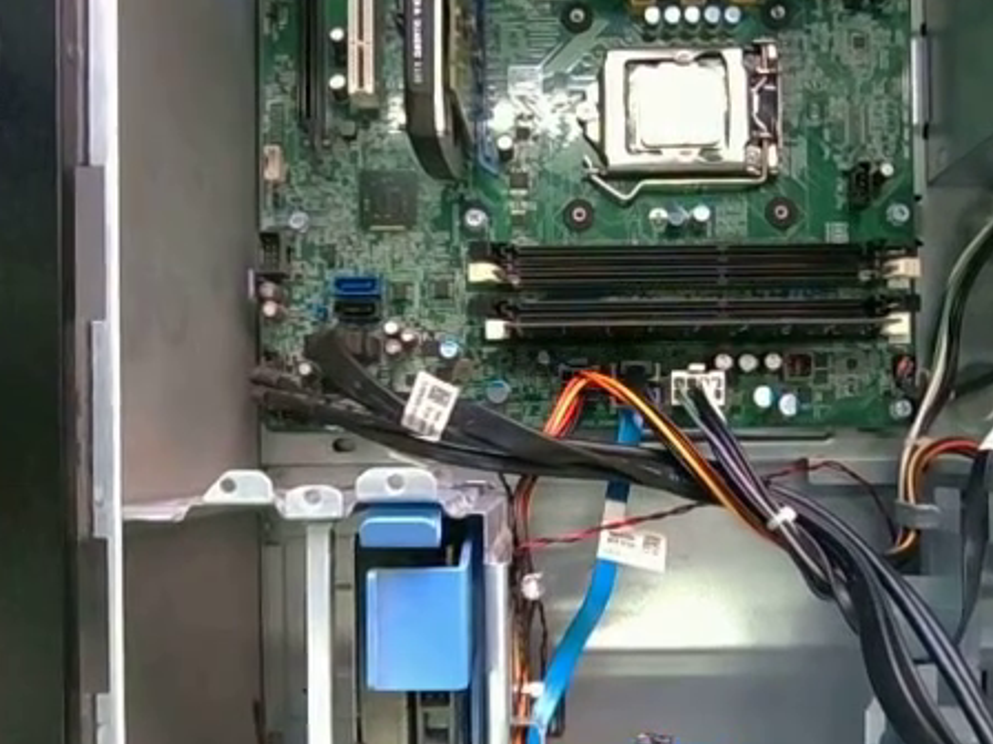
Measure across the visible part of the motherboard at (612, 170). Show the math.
Actual span: about 24.0 cm
Edges: (262, 170), (912, 170)
Apparent span = 912 - 262 = 650 px
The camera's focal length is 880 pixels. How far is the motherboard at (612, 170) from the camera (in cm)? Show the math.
Depth = focal length * actual span / apparent span = 880 * 24.0 / 650 = 32.5 cm
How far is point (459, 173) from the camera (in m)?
0.301
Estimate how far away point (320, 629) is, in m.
0.189
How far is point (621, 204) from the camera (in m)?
0.324
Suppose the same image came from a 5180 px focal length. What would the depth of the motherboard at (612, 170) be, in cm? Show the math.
Depth = focal length * actual span / apparent span = 5180 * 24.0 / 650 = 191.3 cm
